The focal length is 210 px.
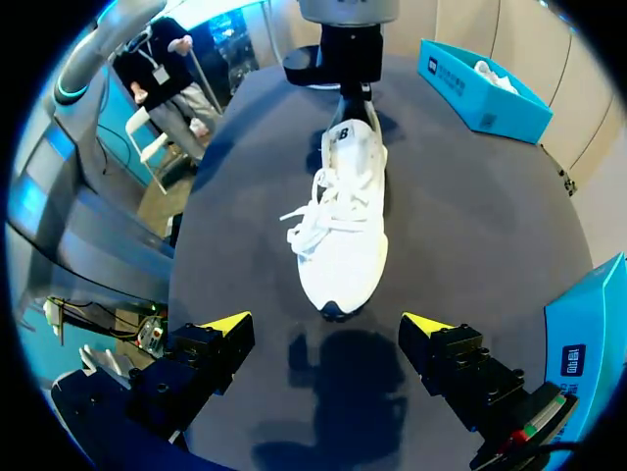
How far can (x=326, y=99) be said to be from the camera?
0.43 m

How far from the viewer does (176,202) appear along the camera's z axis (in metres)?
1.42

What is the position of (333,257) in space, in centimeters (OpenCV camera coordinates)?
(0.6, 1.7, 21.4)

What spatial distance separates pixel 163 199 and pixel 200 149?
27.76 inches

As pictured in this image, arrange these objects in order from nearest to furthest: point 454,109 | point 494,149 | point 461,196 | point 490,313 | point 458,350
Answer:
point 458,350, point 490,313, point 461,196, point 494,149, point 454,109

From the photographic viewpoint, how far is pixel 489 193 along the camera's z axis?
281mm

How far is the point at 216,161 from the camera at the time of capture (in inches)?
15.17

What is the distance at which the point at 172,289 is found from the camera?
27.7 centimetres

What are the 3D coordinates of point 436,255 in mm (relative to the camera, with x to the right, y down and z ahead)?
(149, 19, 254)

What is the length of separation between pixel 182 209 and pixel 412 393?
181.1cm

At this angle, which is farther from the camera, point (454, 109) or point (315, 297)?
point (454, 109)

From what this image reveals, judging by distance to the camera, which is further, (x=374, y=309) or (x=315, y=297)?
(x=374, y=309)

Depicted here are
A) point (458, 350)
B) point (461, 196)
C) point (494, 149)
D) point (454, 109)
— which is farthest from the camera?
point (454, 109)

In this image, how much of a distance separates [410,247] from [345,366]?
0.17 metres

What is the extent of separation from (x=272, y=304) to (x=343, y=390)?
0.468 ft

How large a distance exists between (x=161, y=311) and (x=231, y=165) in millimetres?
811

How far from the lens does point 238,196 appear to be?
332mm

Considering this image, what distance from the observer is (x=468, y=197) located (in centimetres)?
28.2

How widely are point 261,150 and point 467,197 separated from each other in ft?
1.30

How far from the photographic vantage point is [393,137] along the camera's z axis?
1.143 feet

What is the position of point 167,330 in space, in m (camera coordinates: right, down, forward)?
(-0.737, 0.407, 0.666)

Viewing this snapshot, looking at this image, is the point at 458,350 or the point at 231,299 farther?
the point at 231,299

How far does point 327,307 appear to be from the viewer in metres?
0.21
